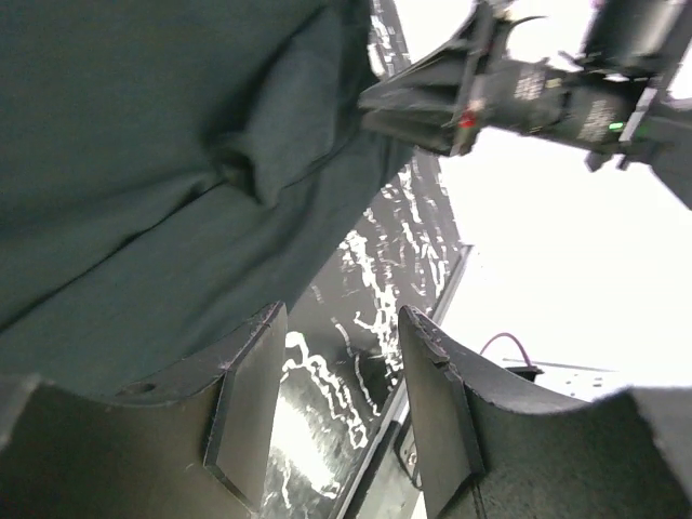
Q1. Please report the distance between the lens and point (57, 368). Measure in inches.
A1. The depth is 8.4in.

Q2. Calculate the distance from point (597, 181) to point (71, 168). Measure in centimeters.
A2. Somewhere around 63.0cm.

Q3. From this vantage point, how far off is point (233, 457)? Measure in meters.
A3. That's 0.084m.

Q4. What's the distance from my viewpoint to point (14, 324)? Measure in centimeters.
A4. Roughly 20.0cm from the viewpoint.

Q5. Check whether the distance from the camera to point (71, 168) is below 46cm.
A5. Yes.

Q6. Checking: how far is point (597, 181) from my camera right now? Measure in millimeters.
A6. Around 595mm.

